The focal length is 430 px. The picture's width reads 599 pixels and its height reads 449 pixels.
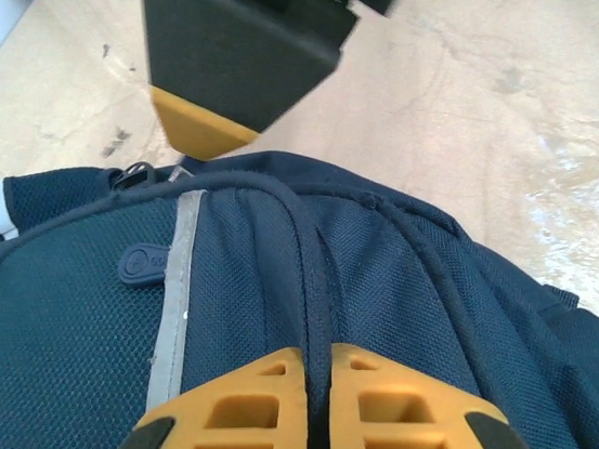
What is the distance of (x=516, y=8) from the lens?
280 mm

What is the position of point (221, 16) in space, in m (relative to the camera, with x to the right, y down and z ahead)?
(-0.018, -0.048, 0.096)

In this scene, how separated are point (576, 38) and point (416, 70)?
0.319ft

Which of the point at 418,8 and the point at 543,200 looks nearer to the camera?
the point at 543,200

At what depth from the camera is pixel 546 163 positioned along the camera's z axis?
219 millimetres

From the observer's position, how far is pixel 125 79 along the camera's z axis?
0.414 metres

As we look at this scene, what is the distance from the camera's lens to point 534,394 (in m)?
0.120

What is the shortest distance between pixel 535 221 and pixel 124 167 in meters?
0.298

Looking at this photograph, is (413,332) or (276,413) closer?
(276,413)

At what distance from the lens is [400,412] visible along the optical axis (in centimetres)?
7.3

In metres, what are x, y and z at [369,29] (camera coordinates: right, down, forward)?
(0.054, -0.150, 0.320)

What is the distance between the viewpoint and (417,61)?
283 mm

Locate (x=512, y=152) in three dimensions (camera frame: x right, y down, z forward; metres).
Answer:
(0.118, -0.040, 0.229)

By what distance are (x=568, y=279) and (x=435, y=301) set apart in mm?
103

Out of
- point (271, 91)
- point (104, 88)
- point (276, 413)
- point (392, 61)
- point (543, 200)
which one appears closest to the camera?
point (276, 413)

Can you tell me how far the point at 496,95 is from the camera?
0.821 ft

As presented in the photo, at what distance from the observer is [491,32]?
0.902 feet

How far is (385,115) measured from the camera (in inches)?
10.58

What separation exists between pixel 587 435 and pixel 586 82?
0.652ft

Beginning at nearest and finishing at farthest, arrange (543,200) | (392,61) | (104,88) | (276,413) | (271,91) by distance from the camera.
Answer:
(276,413), (271,91), (543,200), (392,61), (104,88)

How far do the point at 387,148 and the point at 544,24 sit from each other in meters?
0.135

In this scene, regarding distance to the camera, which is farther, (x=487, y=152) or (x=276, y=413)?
(x=487, y=152)

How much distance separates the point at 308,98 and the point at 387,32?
0.078 m
